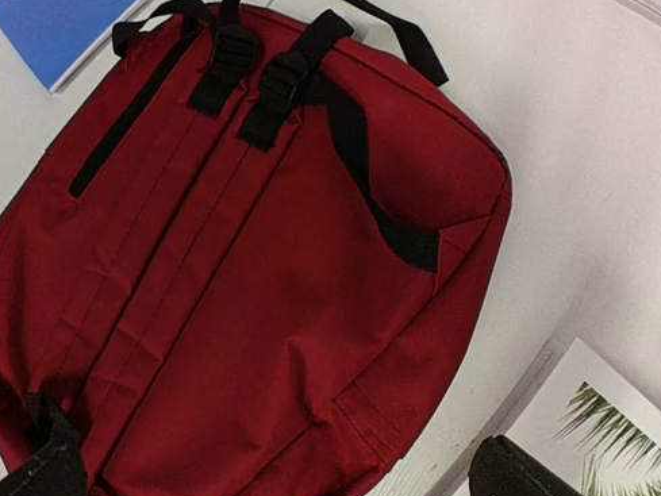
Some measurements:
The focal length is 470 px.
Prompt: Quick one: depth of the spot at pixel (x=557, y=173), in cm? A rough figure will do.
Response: about 32 cm

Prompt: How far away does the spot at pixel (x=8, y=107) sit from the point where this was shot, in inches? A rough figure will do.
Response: about 15 in

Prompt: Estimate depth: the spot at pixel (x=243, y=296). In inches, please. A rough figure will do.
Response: about 11 in

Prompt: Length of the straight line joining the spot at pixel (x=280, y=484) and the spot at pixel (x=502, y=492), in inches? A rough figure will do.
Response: about 8 in

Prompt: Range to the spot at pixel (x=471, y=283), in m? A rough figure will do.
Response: about 0.27 m

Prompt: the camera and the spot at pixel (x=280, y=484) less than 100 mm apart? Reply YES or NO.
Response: NO

